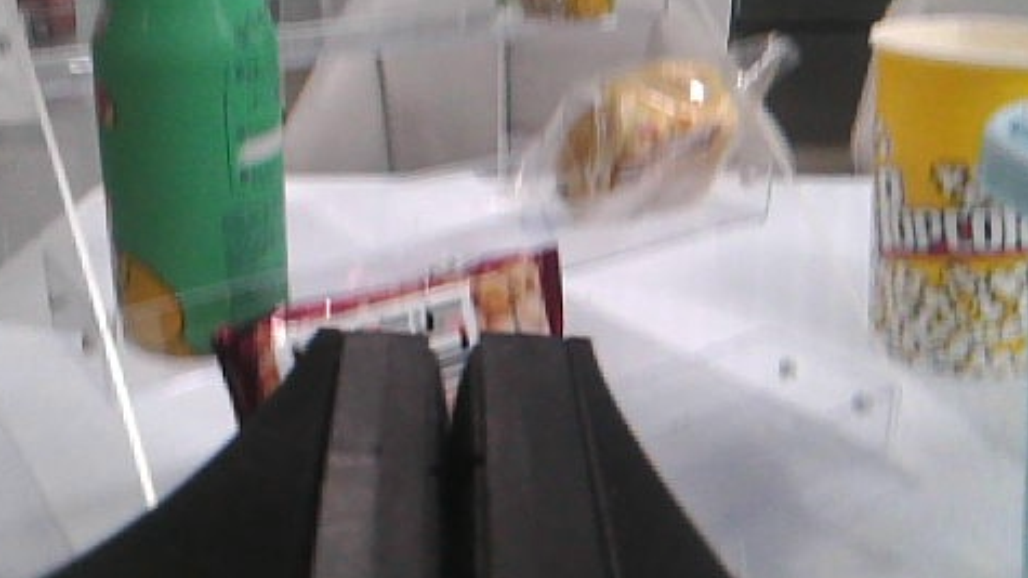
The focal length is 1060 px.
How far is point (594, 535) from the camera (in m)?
0.08
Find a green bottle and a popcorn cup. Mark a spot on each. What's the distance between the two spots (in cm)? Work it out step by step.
Green bottle: at (185, 48), depth ≈ 35.8 cm
Popcorn cup: at (951, 265), depth ≈ 56.9 cm
Offset across the image ≈ 36.7 cm
Depth offset = 56.9 − 35.8 = 21.1 cm
Total distance = √(offset across the image² + depth offset²) = √(36.7² + 21.1²) = 42.3 cm
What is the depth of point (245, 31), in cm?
36.9
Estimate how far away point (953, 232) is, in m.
0.56
